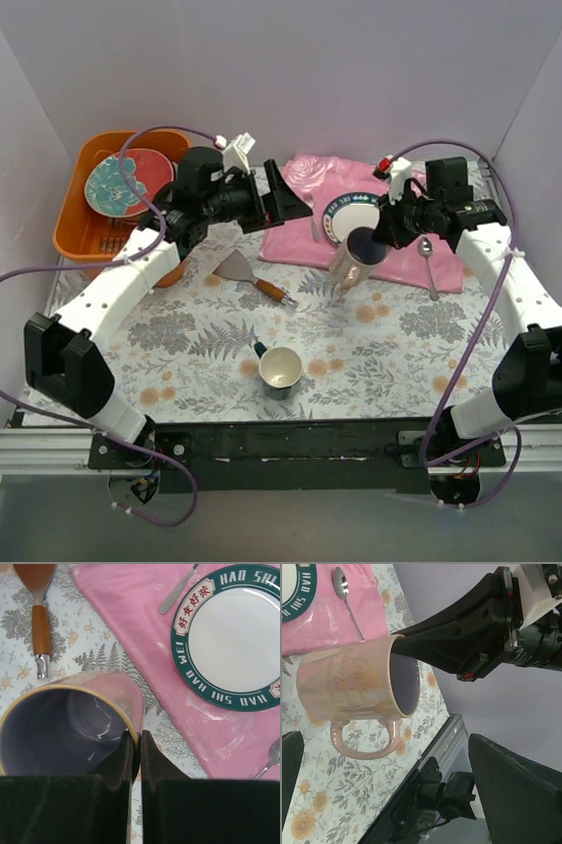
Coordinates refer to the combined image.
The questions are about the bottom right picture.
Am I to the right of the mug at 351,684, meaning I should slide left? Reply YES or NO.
YES

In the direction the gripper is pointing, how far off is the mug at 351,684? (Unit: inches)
4 inches

